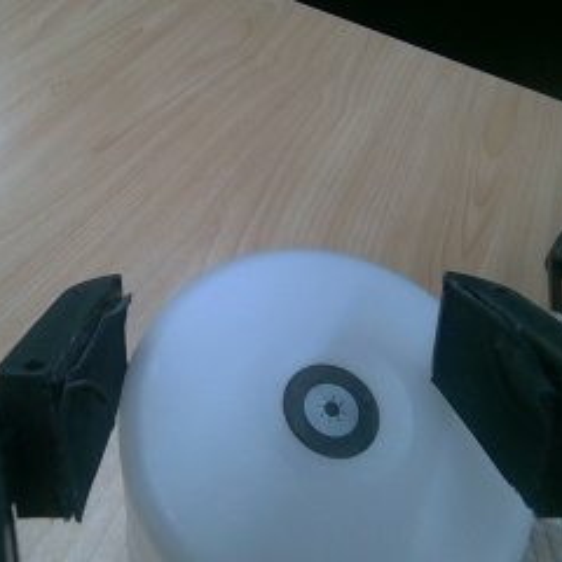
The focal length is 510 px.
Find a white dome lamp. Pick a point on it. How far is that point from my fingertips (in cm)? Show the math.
Where the fingertips would meet: pixel (270, 315), depth ~ 11.4 cm
White dome lamp: pixel (305, 457), depth ~ 9.6 cm
Forward = object depth - fingertip depth = 9.6 - 11.4 = -1.8 cm
Right of the fingertips ~ 0.5 cm
Down from the fingertips ~ 2.6 cm
Straight-line distance = sqrt(forward**2 + right**2 + down**2) = sqrt((-1.8)**2 + 0.5**2 + 2.6**2) = 3.2 cm
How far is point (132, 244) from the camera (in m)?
0.270
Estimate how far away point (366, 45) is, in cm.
43.4
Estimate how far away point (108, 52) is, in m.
0.373
